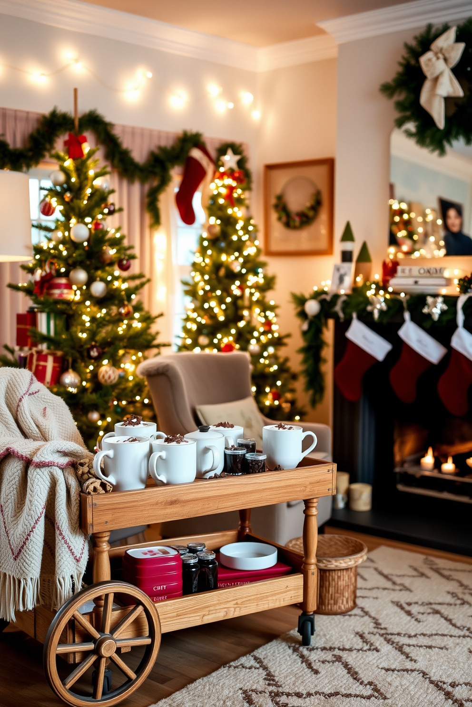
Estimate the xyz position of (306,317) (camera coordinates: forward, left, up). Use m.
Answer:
(4.36, -0.44, 0.22)

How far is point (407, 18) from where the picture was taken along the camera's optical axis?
4.18 metres

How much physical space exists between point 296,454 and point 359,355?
184 centimetres

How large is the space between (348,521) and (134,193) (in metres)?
2.48

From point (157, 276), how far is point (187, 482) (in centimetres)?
288

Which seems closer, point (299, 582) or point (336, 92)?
point (299, 582)

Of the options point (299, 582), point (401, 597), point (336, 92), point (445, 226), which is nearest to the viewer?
point (299, 582)

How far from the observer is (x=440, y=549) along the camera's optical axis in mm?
3645

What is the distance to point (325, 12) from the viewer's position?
4324 mm

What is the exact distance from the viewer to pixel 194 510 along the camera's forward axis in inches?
85.1

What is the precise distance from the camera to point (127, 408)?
3.91 metres

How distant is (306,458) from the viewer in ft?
8.49

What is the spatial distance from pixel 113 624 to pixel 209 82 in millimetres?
4049

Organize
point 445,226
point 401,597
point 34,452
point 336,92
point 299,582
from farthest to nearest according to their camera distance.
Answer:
1. point 336,92
2. point 445,226
3. point 401,597
4. point 299,582
5. point 34,452

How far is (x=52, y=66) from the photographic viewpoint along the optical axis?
423 centimetres

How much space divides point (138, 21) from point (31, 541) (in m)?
3.69

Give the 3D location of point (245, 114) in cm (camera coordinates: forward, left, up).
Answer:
(532, -7, 180)

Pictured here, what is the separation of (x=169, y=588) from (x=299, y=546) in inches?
31.2

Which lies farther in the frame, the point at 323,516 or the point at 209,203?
the point at 209,203

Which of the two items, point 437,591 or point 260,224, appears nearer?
point 437,591

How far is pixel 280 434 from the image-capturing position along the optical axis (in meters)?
2.39

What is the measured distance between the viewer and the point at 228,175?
15.7 ft

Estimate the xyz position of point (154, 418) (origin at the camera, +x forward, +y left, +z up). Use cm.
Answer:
(436, 50, -40)
